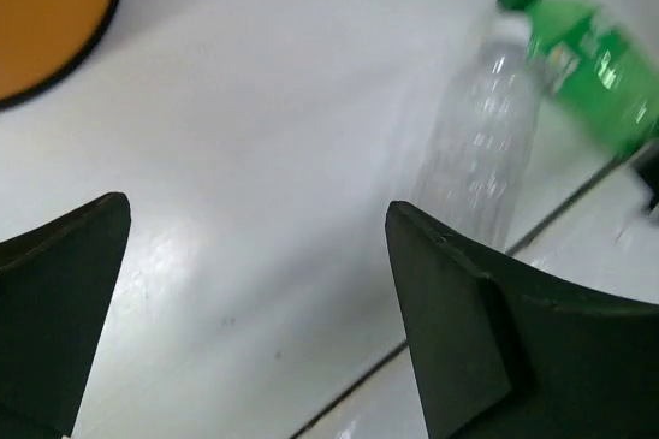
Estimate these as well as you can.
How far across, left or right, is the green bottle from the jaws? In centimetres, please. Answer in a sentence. The left-right offset of the green bottle with respect to the end effector is 24.0 cm to the right.
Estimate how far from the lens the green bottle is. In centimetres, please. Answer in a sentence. From the lens, the green bottle is about 34.3 cm away.
